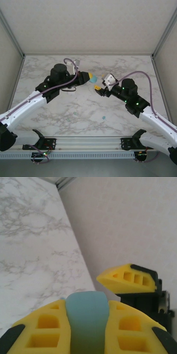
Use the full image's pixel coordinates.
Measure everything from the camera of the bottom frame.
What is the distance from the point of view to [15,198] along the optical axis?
0.473m

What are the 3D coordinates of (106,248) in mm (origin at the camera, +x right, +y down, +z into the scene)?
(87, -82, 722)

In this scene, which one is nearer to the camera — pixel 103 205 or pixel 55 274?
pixel 55 274

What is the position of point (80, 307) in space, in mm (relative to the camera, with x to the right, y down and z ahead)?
(-4, 23, 77)

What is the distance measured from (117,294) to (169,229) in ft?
1.677

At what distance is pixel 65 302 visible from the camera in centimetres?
8.5

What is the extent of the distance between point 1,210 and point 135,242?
525 mm

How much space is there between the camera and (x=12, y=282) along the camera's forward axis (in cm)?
37.8

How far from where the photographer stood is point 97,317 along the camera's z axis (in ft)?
0.241

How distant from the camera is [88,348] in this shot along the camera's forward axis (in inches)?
2.77

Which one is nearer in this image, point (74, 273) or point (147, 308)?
point (147, 308)

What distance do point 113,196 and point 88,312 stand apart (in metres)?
0.686

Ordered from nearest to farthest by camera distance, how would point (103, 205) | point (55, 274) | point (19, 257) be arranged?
point (19, 257) → point (55, 274) → point (103, 205)

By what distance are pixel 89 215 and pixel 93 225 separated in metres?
0.059

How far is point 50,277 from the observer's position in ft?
1.626

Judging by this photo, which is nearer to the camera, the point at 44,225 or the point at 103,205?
the point at 44,225

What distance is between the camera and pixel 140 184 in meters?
0.598

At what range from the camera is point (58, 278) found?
524 millimetres

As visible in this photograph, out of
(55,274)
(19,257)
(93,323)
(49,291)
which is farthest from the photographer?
(55,274)

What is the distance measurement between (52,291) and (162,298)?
14.73 inches

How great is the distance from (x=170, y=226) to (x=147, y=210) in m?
0.115

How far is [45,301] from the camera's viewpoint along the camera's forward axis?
0.444 metres

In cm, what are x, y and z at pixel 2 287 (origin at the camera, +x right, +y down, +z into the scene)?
(-21.4, 5.5, 35.1)
